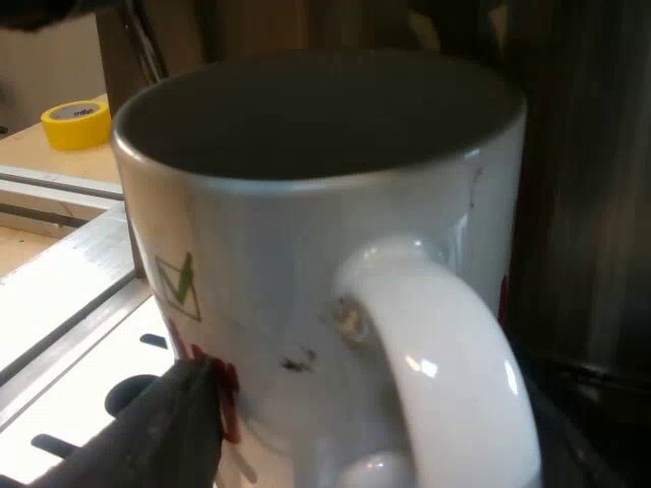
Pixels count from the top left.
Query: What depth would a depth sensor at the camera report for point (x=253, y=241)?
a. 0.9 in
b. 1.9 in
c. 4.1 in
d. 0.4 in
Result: c
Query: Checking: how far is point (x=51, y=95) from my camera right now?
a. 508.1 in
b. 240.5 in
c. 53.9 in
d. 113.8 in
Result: c
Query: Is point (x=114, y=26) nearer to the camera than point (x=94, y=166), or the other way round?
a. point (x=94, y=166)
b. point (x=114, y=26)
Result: b
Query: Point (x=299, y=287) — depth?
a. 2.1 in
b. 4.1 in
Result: b
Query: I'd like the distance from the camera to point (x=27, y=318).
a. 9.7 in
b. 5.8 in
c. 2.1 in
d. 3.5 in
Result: a
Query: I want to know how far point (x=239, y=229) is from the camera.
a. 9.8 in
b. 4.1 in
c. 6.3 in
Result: b
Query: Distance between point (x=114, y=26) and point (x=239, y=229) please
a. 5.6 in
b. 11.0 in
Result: a
